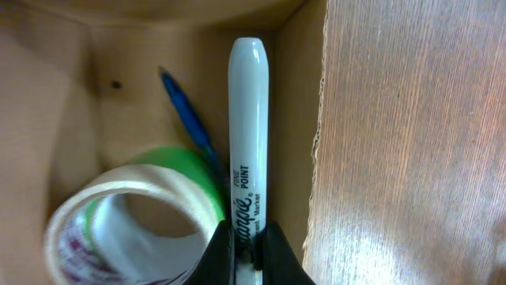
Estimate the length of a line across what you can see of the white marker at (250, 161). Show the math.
Physical size ≈ 1.2 cm
Opposite edges: (230, 161), (266, 161)
Apparent size = 266 - 230 = 36 px
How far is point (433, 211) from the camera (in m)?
0.240
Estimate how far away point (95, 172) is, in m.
0.201
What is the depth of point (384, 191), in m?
0.229
